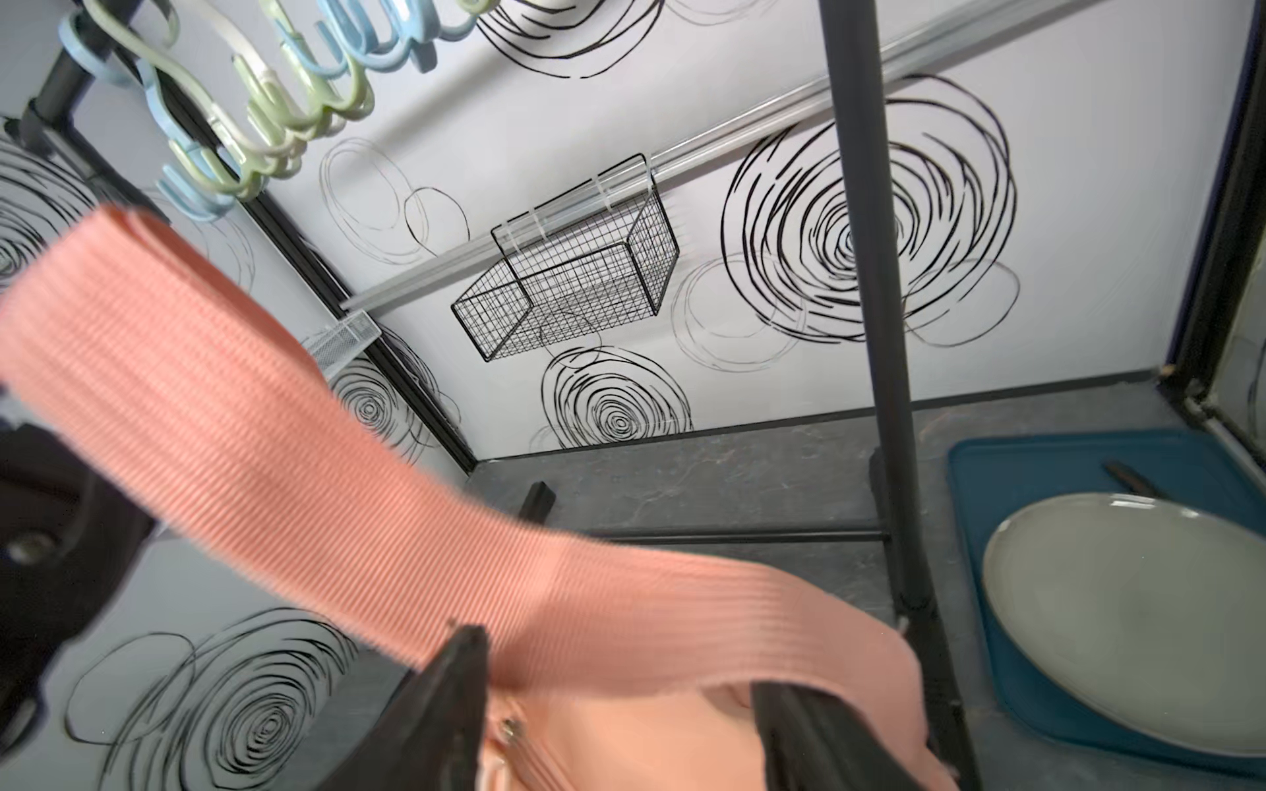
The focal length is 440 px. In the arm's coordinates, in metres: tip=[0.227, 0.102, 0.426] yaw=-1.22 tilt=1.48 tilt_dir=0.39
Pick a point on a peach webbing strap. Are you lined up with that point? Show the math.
Peach webbing strap: at (160, 369)
Spot straight below the gripper: (622, 645)
Offset right in the picture ≈ -0.078 m
Offset up in the picture ≈ 0.032 m
Picture right, in the arm's axes = (cos(yaw), sin(yaw)) = (cos(-1.22), sin(-1.22)) = (0.344, -0.939)
Picture up, in the arm's axes = (-sin(yaw), cos(yaw)) = (0.939, 0.344)
Move = offset right × picture right + offset up × picture up = -0.078 × (0.344, -0.939) + 0.032 × (0.939, 0.344) = (0.003, 0.084) m
Goal = tip + move = (0.227, 0.102) + (0.003, 0.084) = (0.230, 0.186) m
Length of the move = √(0.003² + 0.084²) = 0.084 m
Lined up (within 0.02 m)? 0.084 ≥ 0.02, so no
